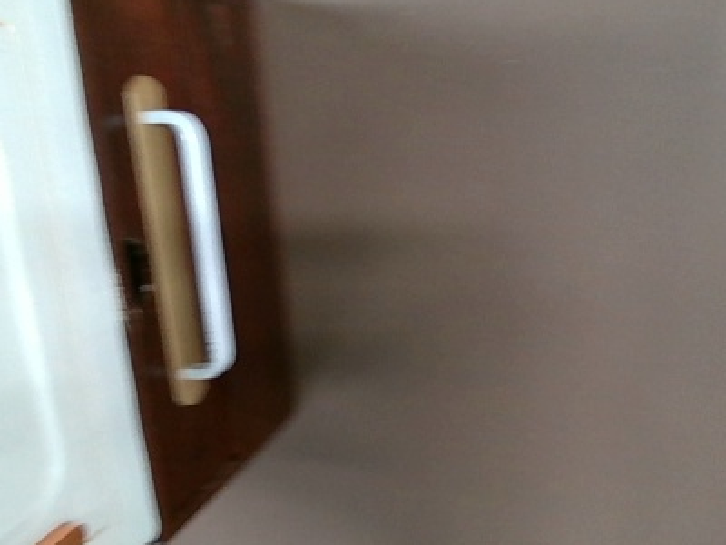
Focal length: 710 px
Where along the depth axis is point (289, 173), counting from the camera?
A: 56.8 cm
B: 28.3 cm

A: 56.8 cm

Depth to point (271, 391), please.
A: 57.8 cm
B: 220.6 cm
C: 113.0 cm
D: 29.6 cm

A: 57.8 cm

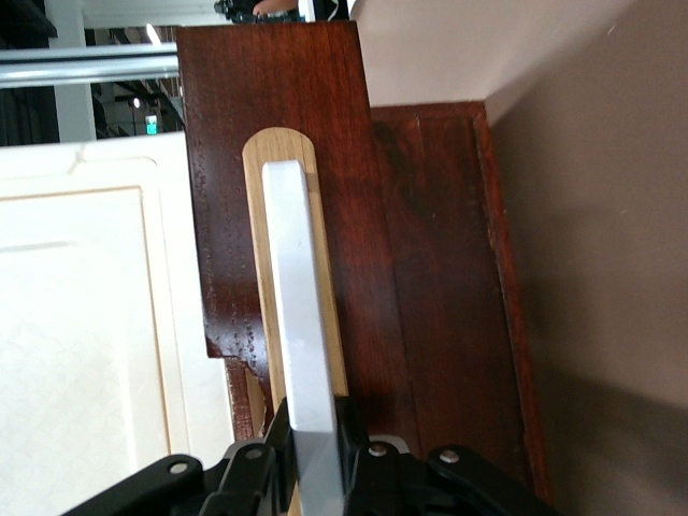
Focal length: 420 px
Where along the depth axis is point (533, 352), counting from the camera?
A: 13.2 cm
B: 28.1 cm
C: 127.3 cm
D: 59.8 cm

B: 28.1 cm

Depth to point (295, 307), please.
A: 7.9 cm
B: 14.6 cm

B: 14.6 cm

